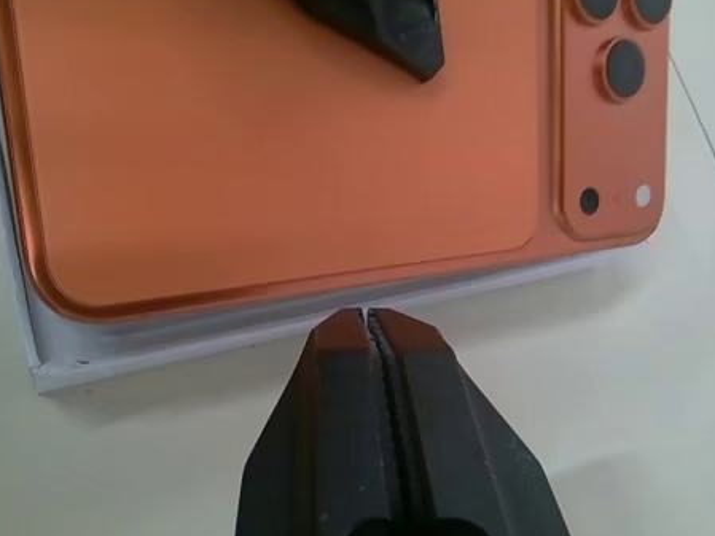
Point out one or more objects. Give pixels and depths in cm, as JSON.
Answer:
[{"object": "white insert tray", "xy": [46, 357], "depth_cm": 13.5}]

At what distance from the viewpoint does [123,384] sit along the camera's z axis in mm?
147

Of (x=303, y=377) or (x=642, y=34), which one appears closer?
(x=303, y=377)

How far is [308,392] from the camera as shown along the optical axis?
0.238ft

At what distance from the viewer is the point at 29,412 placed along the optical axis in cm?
13.7

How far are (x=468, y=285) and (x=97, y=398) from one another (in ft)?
0.35

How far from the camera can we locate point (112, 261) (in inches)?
4.12

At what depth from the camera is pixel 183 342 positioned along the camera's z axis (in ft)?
0.47

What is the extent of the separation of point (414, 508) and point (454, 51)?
0.340 feet

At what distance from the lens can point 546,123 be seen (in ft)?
0.50

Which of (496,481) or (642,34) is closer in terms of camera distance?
(496,481)

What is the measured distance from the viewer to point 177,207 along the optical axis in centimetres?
10.9

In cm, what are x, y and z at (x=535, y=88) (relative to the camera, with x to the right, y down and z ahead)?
(4.1, -4.2, 15.0)

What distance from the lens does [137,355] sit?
5.51 inches

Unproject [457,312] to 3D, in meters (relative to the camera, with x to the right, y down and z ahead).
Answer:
(0.029, 0.013, 0.187)

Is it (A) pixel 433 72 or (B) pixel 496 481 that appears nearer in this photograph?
(B) pixel 496 481

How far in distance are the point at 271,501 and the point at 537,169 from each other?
0.373ft

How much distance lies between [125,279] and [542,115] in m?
0.10
